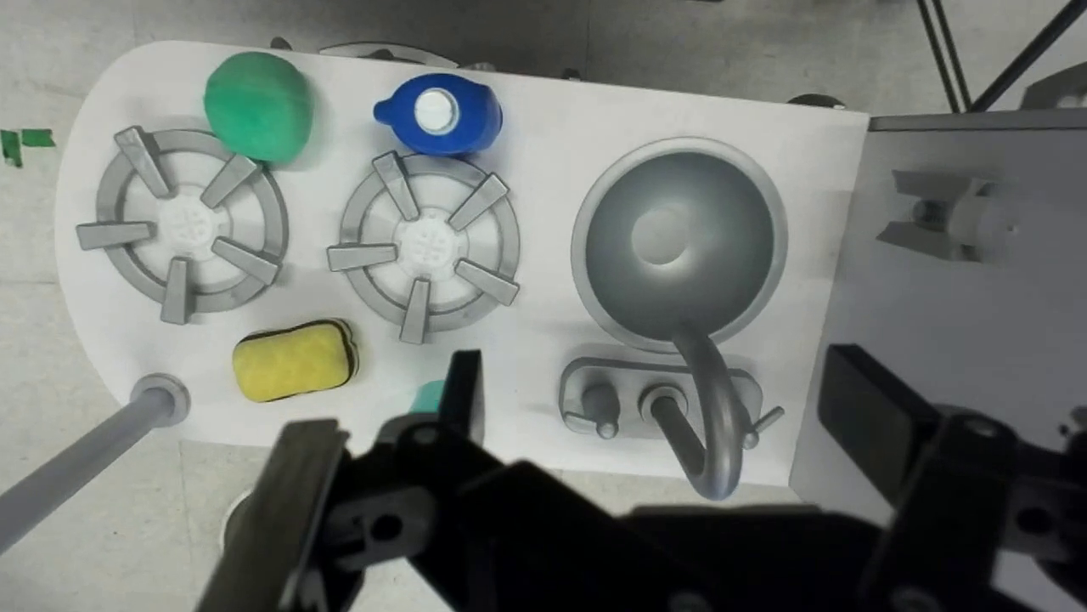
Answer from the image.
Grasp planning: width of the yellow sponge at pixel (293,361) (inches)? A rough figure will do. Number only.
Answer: 2
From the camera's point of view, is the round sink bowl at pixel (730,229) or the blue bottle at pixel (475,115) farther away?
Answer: round sink bowl
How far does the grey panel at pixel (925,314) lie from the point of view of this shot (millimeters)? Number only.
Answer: 372
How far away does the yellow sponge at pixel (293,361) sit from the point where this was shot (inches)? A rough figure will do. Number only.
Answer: 18
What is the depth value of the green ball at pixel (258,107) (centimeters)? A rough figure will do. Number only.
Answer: 41
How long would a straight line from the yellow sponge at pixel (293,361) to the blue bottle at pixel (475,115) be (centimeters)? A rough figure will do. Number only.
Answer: 23
